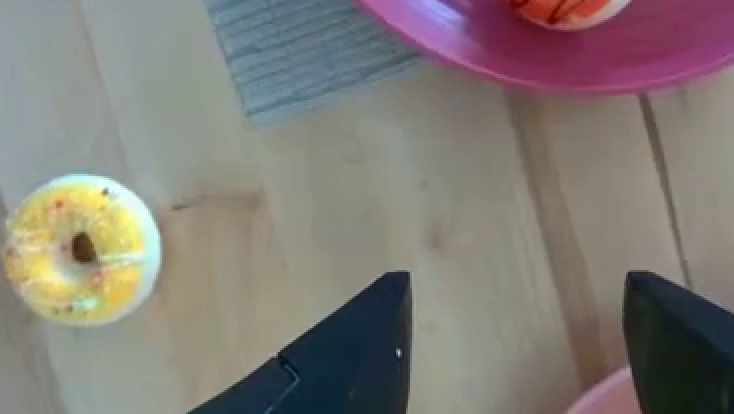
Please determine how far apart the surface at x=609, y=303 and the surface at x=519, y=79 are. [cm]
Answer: Somewhere around 8.4 cm.
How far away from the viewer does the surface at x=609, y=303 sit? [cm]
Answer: About 21.3 cm.
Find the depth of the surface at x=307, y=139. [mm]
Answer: 228 mm.
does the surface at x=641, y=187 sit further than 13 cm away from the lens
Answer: yes
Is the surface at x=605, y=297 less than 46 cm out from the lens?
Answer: yes
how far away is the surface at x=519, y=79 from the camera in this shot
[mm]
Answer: Depth: 188 mm.
